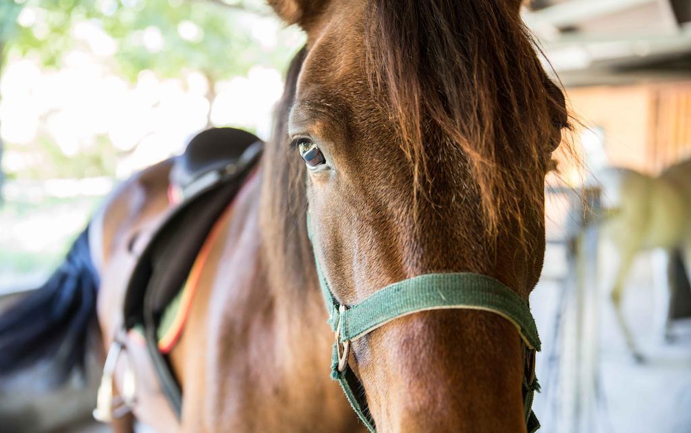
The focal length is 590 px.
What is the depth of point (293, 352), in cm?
79.1
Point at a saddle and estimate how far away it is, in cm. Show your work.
Pixel: (175, 261)
Edges: (108, 421), (227, 128)
Apparent size = √((227 − 108)² + (421 − 128)²) = 316 px
Physical size ≈ 55.6 cm
Depth = focal length × physical size ÷ apparent size = 590 × 55.6 ÷ 316 = 103.8 cm
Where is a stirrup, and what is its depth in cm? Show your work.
Pixel: (106, 388)
Edges: (111, 421), (119, 342)
Apparent size = √((119 − 111)² + (421 − 342)²) = 79 px
Physical size ≈ 14.7 cm
Depth = focal length × physical size ÷ apparent size = 590 × 14.7 ÷ 79 = 109.8 cm
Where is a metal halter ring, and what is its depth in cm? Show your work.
Pixel: (345, 344)
Edges: (340, 307), (343, 371)
Apparent size = √((343 − 340)² + (371 − 307)²) = 64 px
Physical size ≈ 7.0 cm
Depth = focal length × physical size ÷ apparent size = 590 × 7.0 ÷ 64 = 64.5 cm
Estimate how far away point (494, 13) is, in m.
0.615
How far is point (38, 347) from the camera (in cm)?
119.2
